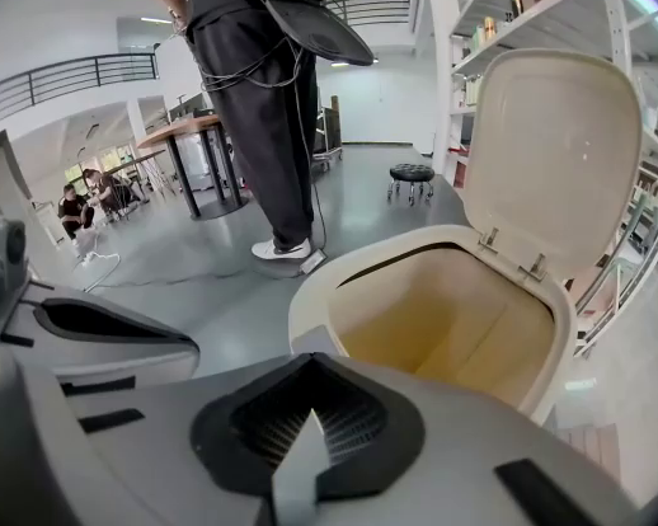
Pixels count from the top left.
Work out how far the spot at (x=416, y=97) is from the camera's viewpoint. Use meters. ~3.52 metres.
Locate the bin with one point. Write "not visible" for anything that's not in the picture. (x=320, y=291)
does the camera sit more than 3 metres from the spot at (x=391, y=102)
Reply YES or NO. YES.
